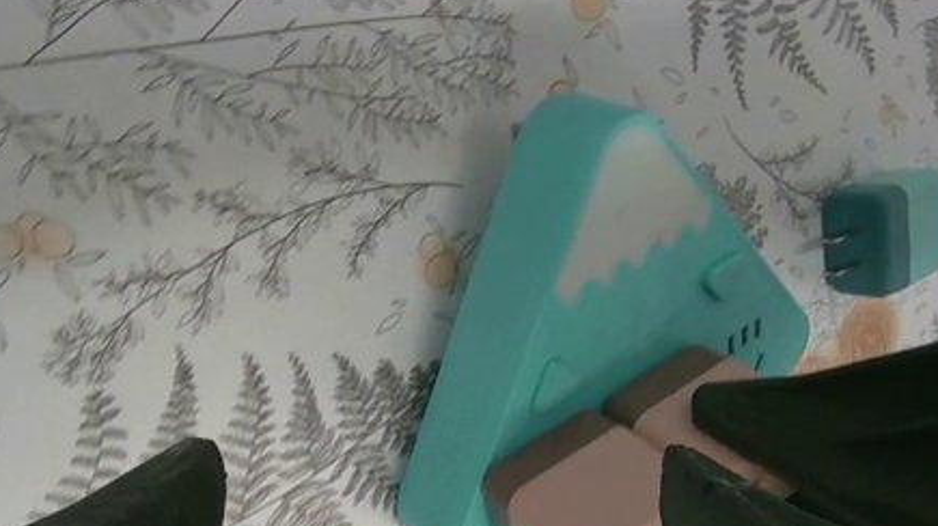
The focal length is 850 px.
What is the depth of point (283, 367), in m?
0.231
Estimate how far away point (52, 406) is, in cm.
20.4
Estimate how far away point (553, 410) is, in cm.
22.6
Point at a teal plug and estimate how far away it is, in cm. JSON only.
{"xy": [887, 227], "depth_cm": 31.1}
